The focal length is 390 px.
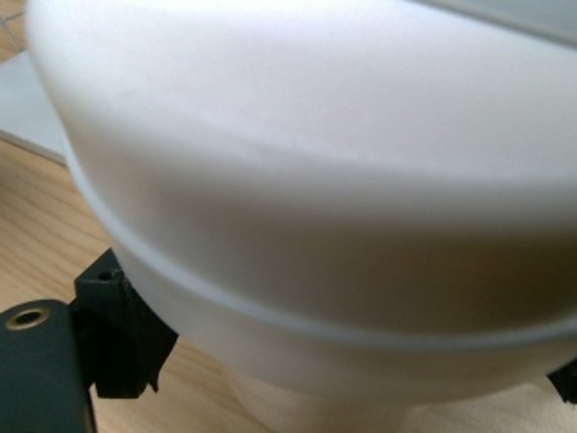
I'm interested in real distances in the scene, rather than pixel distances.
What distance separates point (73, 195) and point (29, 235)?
0.100ft

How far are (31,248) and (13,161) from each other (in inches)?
3.06

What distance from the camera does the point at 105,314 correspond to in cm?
7.7

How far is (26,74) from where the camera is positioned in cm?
28.2

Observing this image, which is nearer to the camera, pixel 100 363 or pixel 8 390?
pixel 8 390

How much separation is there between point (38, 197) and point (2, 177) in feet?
0.11

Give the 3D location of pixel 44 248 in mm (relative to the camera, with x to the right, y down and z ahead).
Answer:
(-124, 16, 204)

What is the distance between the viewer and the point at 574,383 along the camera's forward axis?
3.00 inches

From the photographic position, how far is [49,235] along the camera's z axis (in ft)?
0.68

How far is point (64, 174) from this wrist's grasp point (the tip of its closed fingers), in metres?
0.20

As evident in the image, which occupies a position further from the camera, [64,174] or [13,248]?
[64,174]

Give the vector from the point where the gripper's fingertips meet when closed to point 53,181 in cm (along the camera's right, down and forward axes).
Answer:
(-15.2, -2.9, 12.3)

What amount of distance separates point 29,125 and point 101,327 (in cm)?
22.1

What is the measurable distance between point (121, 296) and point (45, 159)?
0.21 m

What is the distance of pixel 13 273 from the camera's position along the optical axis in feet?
0.64

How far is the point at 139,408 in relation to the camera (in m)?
0.15

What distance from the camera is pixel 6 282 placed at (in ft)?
0.63

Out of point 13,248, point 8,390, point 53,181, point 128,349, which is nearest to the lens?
point 8,390

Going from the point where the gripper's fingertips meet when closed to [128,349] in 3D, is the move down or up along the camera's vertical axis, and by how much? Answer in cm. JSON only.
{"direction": "down", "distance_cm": 1.8}

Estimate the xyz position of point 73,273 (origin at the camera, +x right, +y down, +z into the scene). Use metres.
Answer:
(-0.104, 0.028, 0.193)

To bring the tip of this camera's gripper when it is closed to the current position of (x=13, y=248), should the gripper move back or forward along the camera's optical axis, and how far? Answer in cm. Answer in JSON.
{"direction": "forward", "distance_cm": 9.3}

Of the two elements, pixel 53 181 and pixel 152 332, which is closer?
pixel 152 332

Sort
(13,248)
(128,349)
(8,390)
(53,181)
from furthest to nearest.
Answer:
1. (53,181)
2. (13,248)
3. (128,349)
4. (8,390)

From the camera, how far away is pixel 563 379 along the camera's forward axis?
7.8cm

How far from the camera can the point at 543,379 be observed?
148mm

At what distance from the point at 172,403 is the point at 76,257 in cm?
9.3

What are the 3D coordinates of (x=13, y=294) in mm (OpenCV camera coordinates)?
(-129, 37, 188)
